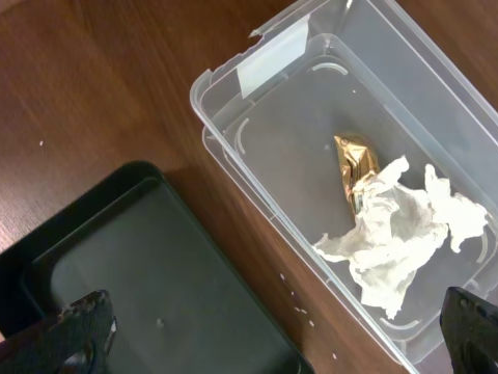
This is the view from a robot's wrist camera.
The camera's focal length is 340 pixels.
To slide the shallow black tray near x=125, y=243 toward the centre of the photo, which side of it should you push on, left or right?
A) left
B) right
A) left
Pushing the gold wrapper from its left side in the image, would it travel toward the middle or the edge of the photo?
A) the middle
B) the edge
B) the edge
Is a right pan the correct fix for the gold wrapper being off-centre?
A) no
B) yes
B) yes
